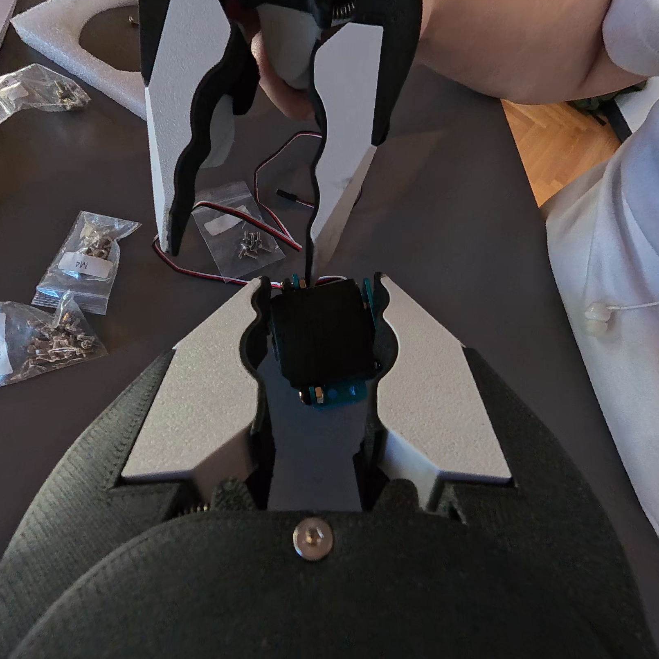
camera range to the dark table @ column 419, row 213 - 237 millimetres
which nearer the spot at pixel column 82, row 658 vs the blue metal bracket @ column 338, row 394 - the spot at pixel column 82, row 658
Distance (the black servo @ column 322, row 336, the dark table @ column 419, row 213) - 151 millimetres
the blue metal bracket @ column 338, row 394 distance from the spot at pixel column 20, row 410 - 156 millimetres
